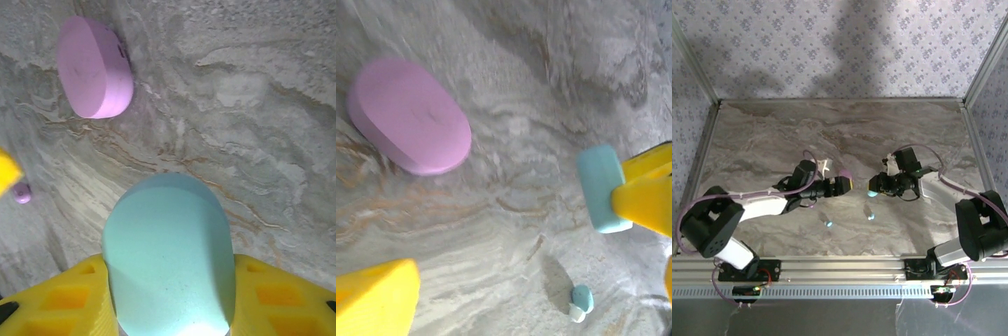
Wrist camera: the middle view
1. Alignment to the pink oval case @ (410, 115), two components please: lateral and vertical. In m, please.
left: 0.059 m / up: 0.040 m
2. How far are the pincers' tips from the teal case @ (602, 188) in m?
about 0.085 m
